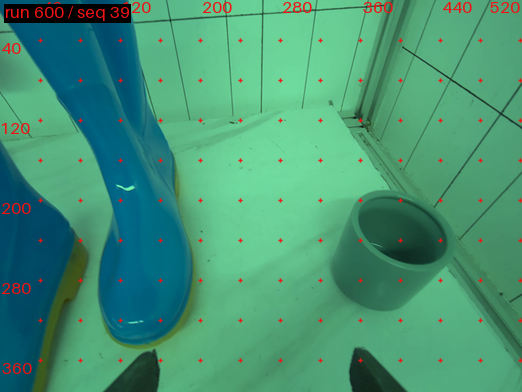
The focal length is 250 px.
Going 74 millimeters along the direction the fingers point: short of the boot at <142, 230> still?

yes

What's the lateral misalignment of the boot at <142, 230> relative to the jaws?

Roughly 93 millimeters left for the boot at <142, 230>.

